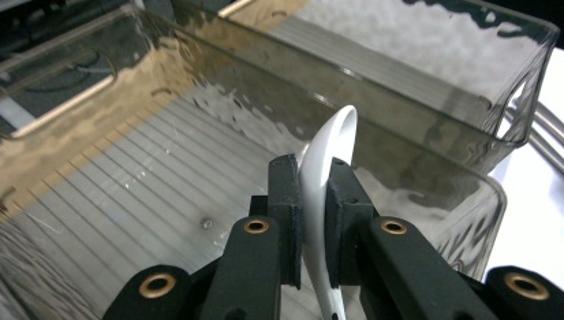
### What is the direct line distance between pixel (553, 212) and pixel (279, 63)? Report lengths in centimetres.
about 22.6 centimetres

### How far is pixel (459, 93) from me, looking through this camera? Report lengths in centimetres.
about 28.5 centimetres

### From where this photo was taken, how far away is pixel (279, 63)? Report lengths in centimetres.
about 20.2 centimetres

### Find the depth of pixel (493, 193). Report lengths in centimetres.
about 13.3 centimetres

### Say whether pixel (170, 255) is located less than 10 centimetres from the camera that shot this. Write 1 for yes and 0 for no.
0

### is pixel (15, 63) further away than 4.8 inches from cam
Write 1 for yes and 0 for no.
1

